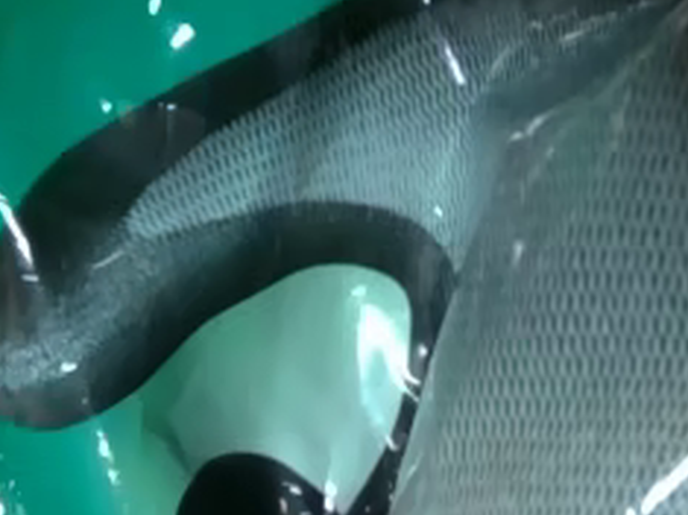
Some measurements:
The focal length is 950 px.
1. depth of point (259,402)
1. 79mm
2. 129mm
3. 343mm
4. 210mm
1
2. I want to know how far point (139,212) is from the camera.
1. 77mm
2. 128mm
1
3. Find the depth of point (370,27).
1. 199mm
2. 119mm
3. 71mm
3
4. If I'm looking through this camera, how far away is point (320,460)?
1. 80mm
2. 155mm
1
